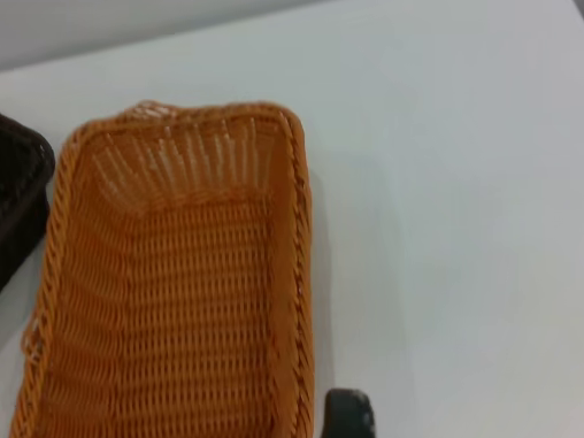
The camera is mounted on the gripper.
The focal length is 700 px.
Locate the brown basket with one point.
x=174, y=309
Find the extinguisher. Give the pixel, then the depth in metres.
not in the image
